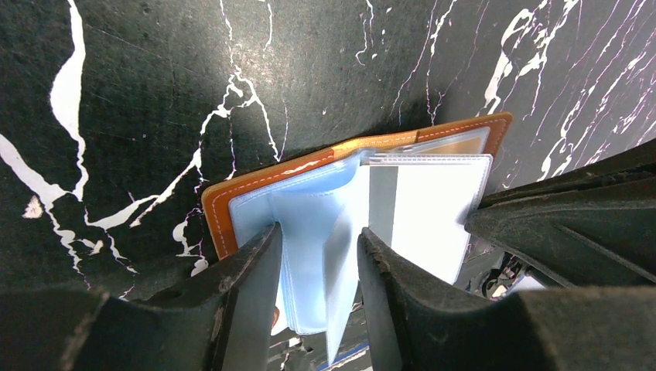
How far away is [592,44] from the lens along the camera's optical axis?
223 mm

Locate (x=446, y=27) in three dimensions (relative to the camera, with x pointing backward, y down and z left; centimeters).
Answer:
(-14.4, -7.0, -5.4)

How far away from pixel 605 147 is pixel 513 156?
0.213m

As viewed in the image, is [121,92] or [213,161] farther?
[213,161]

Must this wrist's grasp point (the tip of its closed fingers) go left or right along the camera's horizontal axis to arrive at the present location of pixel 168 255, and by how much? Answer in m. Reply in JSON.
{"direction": "left", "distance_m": 0.059}

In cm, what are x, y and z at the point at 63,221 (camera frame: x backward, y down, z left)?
(-10.3, 1.0, 8.1)

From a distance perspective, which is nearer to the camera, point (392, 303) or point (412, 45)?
point (392, 303)

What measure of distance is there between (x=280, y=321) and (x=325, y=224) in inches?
3.19

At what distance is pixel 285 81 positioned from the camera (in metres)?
0.117

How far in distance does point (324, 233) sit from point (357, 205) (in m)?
0.022

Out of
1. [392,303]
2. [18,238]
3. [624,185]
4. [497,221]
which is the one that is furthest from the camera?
[497,221]

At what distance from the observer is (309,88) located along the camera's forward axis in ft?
0.407

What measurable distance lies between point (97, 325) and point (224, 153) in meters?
0.092

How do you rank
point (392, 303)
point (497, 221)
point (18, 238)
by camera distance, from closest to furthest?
point (392, 303) < point (18, 238) < point (497, 221)

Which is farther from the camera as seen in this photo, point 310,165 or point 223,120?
point 310,165

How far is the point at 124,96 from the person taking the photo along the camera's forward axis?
93 mm

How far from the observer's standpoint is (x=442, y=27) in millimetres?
142

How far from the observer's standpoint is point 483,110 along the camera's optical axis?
196mm

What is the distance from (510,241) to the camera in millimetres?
155

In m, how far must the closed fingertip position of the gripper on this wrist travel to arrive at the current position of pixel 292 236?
0.012

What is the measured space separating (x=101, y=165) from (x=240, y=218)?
0.171 feet

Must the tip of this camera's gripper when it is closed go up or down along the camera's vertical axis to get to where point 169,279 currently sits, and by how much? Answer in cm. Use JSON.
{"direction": "down", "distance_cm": 2.0}

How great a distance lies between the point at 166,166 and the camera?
0.366ft

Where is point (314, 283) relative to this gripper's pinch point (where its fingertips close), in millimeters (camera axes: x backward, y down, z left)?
(-15, 29, 1)

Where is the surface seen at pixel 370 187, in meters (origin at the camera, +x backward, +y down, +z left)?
(-0.163, -0.001, -0.023)

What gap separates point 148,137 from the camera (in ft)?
0.339
